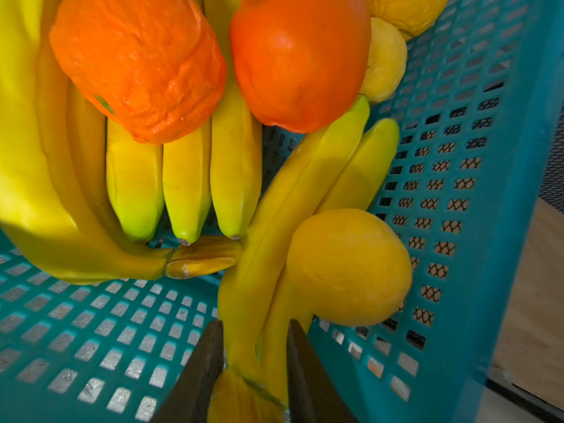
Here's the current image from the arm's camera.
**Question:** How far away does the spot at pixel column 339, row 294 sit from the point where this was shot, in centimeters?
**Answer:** Its depth is about 11.1 cm.

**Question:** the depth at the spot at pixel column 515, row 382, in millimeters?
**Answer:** 241 mm from the camera.

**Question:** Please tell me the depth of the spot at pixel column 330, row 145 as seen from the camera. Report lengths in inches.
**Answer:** I'd estimate 5.7 in.

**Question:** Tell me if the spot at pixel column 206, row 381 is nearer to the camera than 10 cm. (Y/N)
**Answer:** Y.

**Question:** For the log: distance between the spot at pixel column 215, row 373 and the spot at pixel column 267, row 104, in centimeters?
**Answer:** Roughly 10.7 cm in a straight line.

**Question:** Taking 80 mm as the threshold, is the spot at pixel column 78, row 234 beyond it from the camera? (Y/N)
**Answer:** Y.

